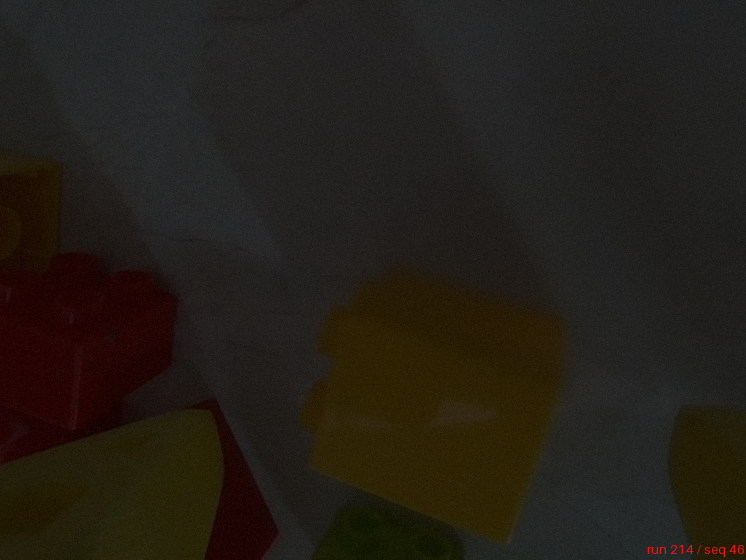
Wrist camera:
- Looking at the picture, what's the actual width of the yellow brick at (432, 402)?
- Around 39 millimetres
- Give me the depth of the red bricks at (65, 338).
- Around 122 millimetres
